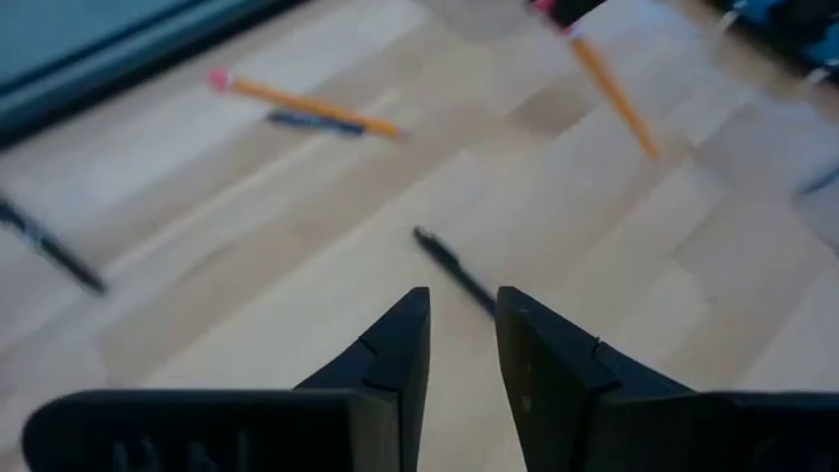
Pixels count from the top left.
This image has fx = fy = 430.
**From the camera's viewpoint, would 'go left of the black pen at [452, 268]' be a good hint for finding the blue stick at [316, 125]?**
Yes.

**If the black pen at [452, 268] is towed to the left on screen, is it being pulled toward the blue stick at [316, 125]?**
Yes.

